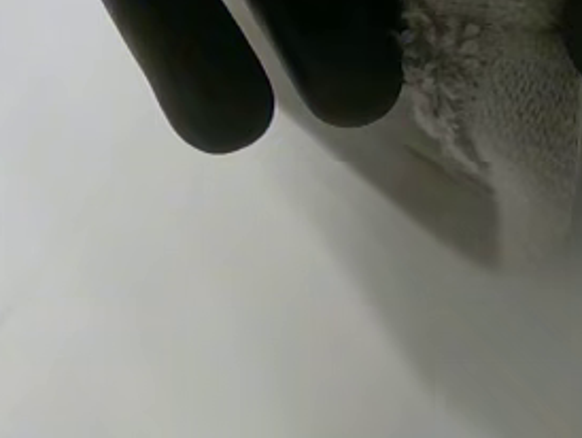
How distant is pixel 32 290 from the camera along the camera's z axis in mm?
312

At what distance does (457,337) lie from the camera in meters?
0.203

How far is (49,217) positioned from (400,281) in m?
0.153

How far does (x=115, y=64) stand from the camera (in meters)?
0.323

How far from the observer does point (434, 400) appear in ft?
0.665

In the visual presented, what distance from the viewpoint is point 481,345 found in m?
0.198

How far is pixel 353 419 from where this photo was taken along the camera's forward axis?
21.6 cm

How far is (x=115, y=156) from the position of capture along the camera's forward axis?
30.6cm

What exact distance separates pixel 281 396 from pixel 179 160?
0.300ft

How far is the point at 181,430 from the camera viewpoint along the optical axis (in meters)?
0.252

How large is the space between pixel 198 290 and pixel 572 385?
12.1 centimetres

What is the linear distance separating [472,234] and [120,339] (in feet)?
0.409

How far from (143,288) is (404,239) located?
9.6 cm

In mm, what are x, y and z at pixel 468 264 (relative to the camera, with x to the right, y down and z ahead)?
(44, 11, 206)

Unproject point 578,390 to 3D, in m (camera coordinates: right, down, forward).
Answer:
(0.063, 0.038, 0.181)

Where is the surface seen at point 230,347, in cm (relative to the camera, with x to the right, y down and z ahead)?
(-1.6, 3.6, 24.8)

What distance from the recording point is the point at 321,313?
0.757ft

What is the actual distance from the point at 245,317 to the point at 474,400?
7.7cm
